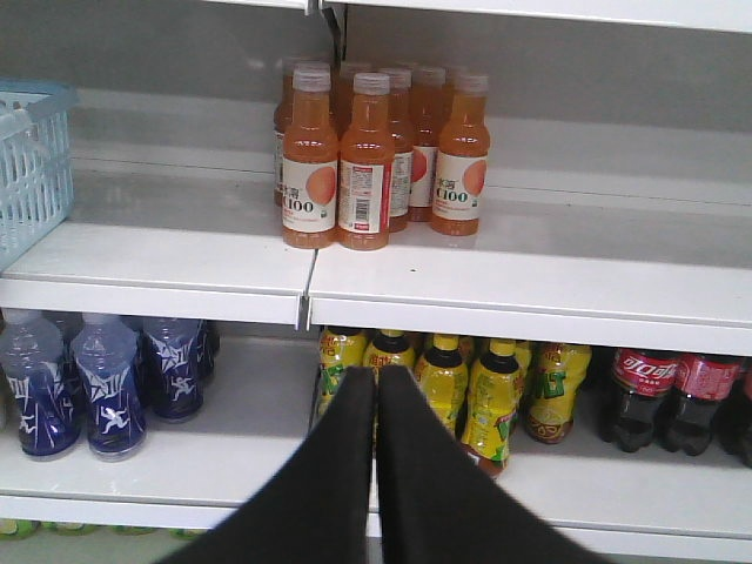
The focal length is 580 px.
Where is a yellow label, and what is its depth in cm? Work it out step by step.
Location: (491, 398)
Opposite edges: (468, 408), (512, 414)
Span in the image = √((512 - 468)² + (414 - 408)²) = 44 px
True span ≈ 5.5 cm
Distance = focal length × true span / span in the image = 580 × 5.5 / 44 = 72.5 cm
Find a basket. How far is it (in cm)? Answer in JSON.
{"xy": [35, 153], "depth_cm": 60.8}
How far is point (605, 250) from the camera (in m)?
0.742
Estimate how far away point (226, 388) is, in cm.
91.1
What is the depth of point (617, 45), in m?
0.806
